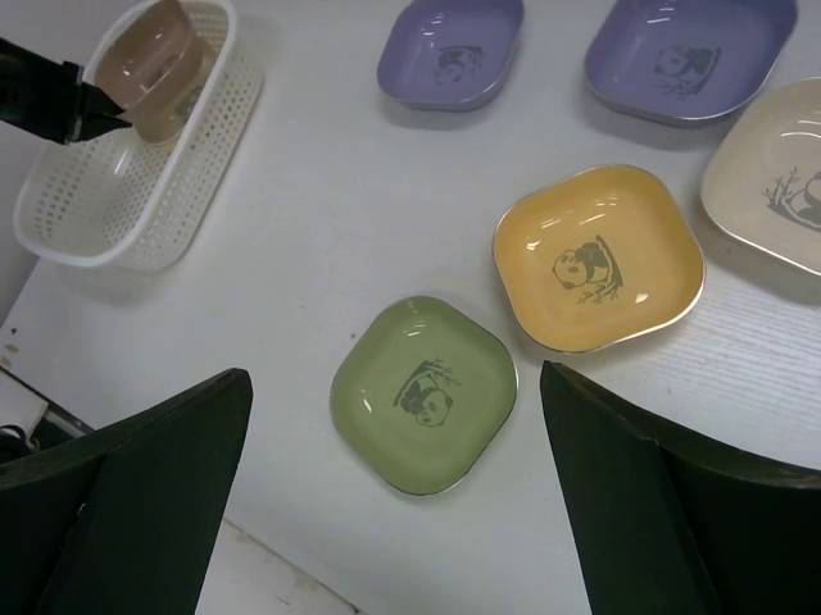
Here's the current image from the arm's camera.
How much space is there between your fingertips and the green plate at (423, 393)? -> 29.3 centimetres
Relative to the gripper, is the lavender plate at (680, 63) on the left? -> no
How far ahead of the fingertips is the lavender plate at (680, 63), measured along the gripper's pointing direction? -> 37.1 centimetres
